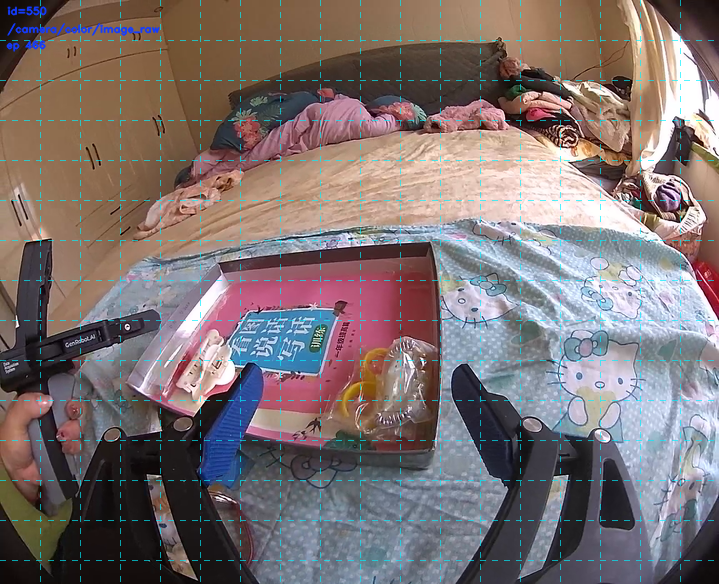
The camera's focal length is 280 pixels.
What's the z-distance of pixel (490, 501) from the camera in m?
0.121
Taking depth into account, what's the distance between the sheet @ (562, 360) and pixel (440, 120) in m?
1.267
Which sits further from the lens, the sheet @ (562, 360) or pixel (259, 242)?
pixel (259, 242)
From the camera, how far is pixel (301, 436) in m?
0.185
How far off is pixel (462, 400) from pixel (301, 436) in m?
0.136
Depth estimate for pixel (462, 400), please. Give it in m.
0.100
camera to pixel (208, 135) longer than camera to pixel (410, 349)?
yep
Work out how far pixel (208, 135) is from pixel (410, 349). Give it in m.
3.010
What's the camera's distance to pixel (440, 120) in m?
1.064
